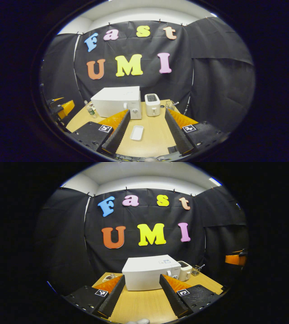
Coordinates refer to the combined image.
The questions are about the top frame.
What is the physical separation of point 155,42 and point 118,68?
635 mm

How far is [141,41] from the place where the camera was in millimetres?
818

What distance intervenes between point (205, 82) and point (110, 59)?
1266mm

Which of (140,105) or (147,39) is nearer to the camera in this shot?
(140,105)

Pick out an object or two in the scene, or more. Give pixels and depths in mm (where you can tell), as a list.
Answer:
- closed microwave oven (116, 101): 462 mm
- small white rectangular dish (136, 132): 383 mm
- toaster (152, 104): 541 mm
- clear plastic bottle (90, 110)

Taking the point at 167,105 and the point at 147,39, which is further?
the point at 147,39

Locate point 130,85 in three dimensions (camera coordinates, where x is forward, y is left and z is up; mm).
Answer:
(943, 197, -45)

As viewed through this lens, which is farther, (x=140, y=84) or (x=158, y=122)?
(x=140, y=84)

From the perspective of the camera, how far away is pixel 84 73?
2.392ft

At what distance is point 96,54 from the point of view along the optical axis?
0.764m

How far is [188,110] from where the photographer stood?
3.386 feet

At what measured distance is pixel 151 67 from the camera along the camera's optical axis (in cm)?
89.5

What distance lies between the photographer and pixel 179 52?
0.857 m

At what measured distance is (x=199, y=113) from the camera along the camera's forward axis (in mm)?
723

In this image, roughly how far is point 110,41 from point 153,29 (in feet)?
2.158

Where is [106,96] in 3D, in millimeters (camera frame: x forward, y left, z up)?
(505, 306, -128)

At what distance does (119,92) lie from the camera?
60.1cm

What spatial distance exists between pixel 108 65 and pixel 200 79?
1234 mm
